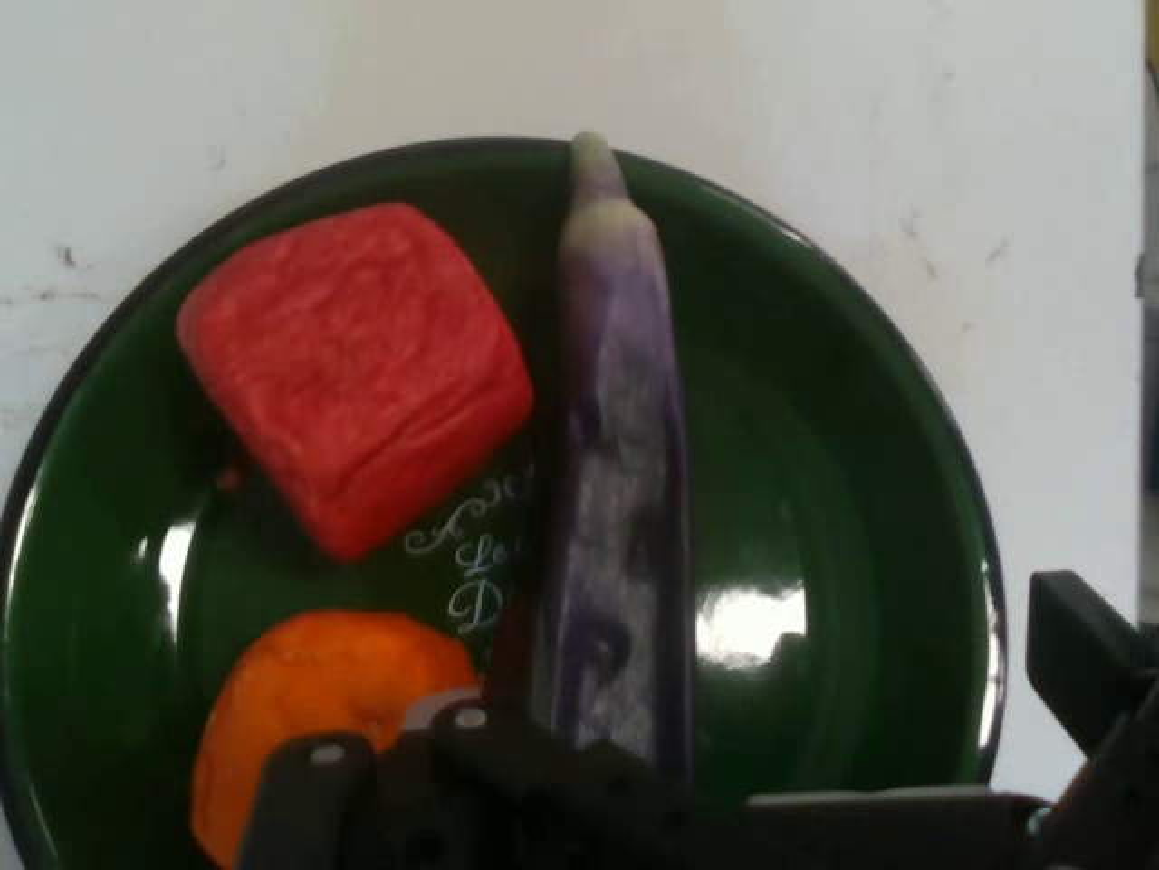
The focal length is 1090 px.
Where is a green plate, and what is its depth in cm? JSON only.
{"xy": [852, 638], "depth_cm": 26.4}
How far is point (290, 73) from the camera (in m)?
0.292
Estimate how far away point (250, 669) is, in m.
0.216
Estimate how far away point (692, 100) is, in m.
0.297
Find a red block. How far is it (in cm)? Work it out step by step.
Pixel: (348, 339)
Endpoints: (271, 235), (455, 487)
Apparent size = √((455 - 271)² + (487 - 235)²) = 312 px
Actual size ≈ 6.5 cm
Depth = focal length · actual size / apparent size = 1090 · 6.5 / 312 = 22.7 cm
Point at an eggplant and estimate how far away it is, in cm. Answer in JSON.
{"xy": [613, 657], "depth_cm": 23.1}
